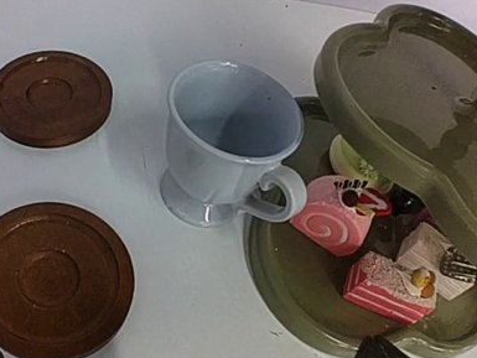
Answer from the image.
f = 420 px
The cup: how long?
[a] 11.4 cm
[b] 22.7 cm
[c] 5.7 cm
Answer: [a]
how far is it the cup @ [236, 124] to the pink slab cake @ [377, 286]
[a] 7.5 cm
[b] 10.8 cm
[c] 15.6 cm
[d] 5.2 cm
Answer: [c]
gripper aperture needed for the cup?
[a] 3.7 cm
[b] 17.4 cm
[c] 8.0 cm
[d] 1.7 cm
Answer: [c]
